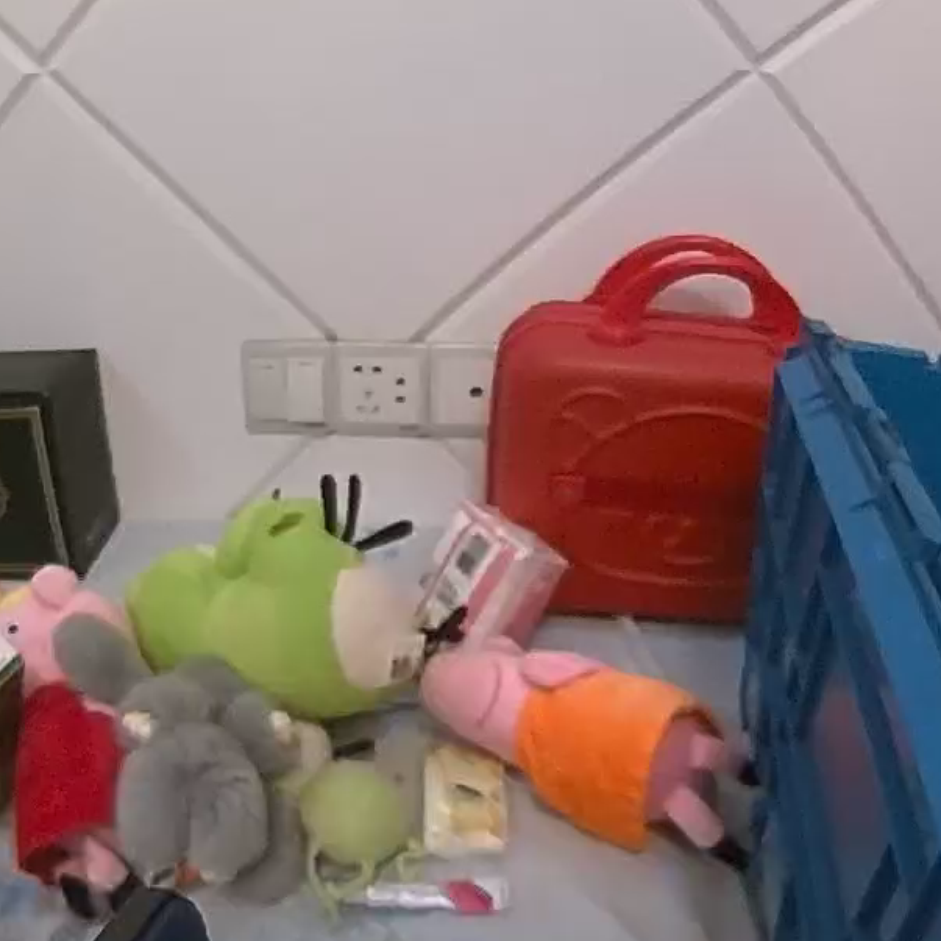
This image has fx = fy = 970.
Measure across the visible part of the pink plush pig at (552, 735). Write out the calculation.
Real size ≈ 18.5 cm
Edge pixels: (421, 696), (710, 784)
Size in the image = sqrt((710 - 421)^2 + (784 - 696)^2) = 302 px
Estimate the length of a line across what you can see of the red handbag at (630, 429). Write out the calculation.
Real size ≈ 29.5 cm
Edge pixels: (595, 612), (669, 237)
Size in the image = sqrt((669 - 595)^2 + (612 - 237)^2) = 382 px
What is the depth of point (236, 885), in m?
0.53
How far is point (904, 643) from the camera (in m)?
0.29
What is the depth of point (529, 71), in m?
0.67
